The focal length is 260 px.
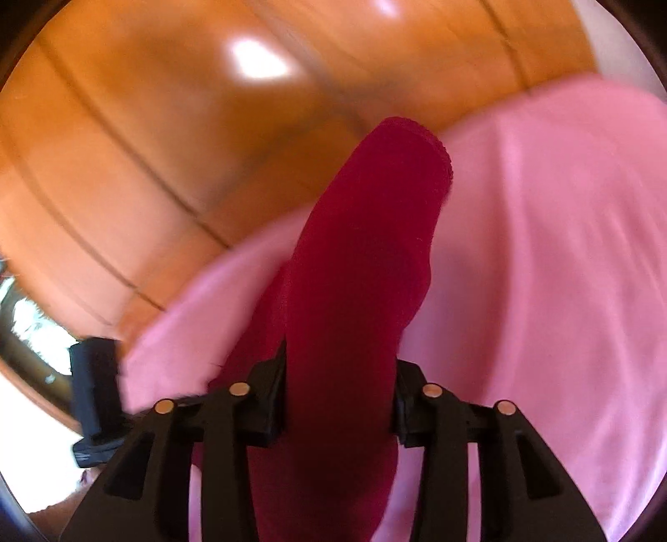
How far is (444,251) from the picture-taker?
20.4 cm

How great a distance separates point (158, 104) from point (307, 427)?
1.671 ft

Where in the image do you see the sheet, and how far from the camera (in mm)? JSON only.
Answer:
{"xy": [542, 250], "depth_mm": 144}

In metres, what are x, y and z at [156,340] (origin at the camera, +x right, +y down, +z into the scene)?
(-0.415, 0.144, 0.497)

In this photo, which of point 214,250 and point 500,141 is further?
point 214,250

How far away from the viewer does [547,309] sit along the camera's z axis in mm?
121

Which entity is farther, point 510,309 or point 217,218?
point 217,218

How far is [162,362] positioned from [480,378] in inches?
19.93

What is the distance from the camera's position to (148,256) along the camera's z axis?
1.671 feet

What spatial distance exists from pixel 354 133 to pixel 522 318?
0.38m

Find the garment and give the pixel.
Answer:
[363, 292]

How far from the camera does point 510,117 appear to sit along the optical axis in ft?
0.78

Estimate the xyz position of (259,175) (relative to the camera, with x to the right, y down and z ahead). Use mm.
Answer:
(-129, -187, 423)

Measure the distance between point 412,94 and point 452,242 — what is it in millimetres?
306

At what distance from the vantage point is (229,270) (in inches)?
17.64

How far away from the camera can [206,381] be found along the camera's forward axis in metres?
0.28

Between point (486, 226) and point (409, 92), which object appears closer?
point (486, 226)

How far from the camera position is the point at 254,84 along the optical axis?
1.008 feet

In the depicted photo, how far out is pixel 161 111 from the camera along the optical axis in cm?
30.5
